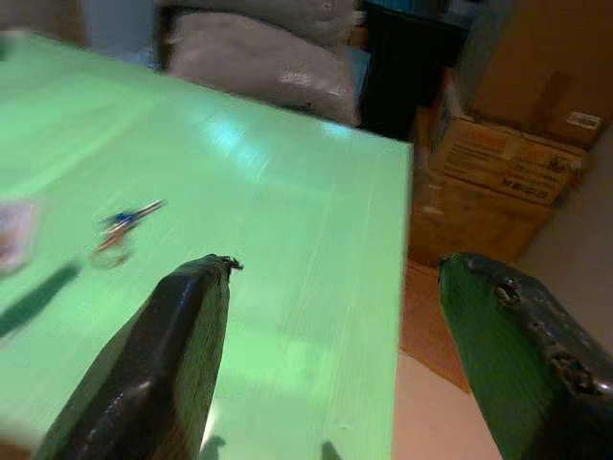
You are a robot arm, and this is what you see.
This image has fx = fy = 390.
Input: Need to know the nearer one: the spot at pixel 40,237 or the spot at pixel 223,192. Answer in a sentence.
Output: Out of the spot at pixel 40,237 and the spot at pixel 223,192, closest to the camera is the spot at pixel 40,237.
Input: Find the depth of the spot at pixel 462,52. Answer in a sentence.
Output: From the lens, the spot at pixel 462,52 is about 102.1 cm away.
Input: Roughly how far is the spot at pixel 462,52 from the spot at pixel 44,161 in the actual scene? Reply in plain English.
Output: Straight-line distance, the spot at pixel 462,52 to the spot at pixel 44,161: 102.4 cm.
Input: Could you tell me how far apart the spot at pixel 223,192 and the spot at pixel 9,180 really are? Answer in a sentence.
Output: Measured point to point, the spot at pixel 223,192 and the spot at pixel 9,180 are 17.0 cm apart.
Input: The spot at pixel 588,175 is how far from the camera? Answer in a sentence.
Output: Seen from the camera, the spot at pixel 588,175 lies at a depth of 82.9 cm.
